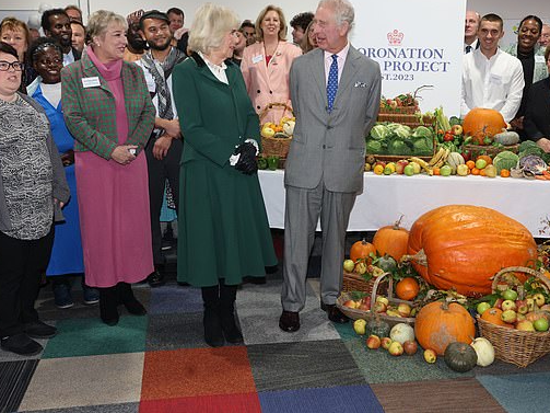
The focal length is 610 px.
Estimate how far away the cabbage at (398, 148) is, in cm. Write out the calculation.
Edge pixels: (387, 147), (411, 147)
Real span ≈ 14.5 cm
Apparent span = 411 - 387 = 24 px
Depth = focal length × real span / apparent span = 610 × 14.5 / 24 = 368.5 cm
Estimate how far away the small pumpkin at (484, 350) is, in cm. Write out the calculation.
Edge pixels: (483, 337), (483, 367)
Real span ≈ 14.1 cm
Apparent span = 367 - 337 = 30 px
Depth = focal length × real span / apparent span = 610 × 14.1 / 30 = 286.7 cm
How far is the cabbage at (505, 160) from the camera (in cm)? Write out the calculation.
Edge pixels: (493, 160), (518, 160)
Real span ≈ 15.6 cm
Apparent span = 518 - 493 = 25 px
Depth = focal length × real span / apparent span = 610 × 15.6 / 25 = 380.6 cm
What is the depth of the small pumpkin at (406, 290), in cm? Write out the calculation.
Edge pixels: (395, 289), (419, 289)
Real span ≈ 13.7 cm
Apparent span = 419 - 395 = 24 px
Depth = focal length × real span / apparent span = 610 × 13.7 / 24 = 348.2 cm
